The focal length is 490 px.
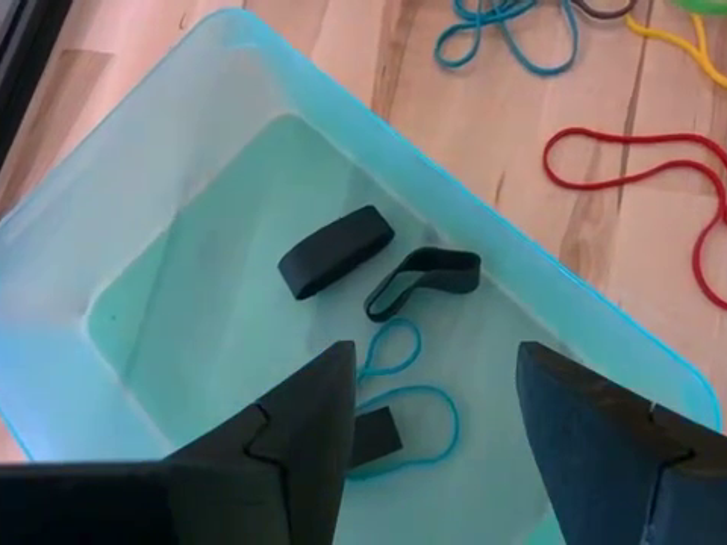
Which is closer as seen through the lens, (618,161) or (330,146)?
(618,161)

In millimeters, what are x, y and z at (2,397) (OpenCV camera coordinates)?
(-142, 49, 200)

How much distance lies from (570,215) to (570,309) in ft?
0.169

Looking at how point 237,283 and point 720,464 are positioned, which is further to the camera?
point 237,283

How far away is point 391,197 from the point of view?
24.7 cm

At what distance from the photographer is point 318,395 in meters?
0.078

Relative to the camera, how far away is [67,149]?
309 millimetres

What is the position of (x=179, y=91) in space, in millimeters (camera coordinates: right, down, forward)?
(-85, -84, 233)

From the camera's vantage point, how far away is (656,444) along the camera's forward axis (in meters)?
0.060

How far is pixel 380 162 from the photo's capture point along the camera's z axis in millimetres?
247

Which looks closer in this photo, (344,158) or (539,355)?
(539,355)

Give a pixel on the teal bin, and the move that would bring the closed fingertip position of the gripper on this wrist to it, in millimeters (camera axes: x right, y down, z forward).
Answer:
(41,227), offset (-163, -40, 123)

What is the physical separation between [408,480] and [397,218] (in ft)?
0.400

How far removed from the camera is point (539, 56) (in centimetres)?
24.7

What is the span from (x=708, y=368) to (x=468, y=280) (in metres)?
0.106

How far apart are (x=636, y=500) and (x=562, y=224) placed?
0.181 meters

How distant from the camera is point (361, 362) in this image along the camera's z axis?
231 mm

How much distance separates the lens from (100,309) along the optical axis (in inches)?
10.84
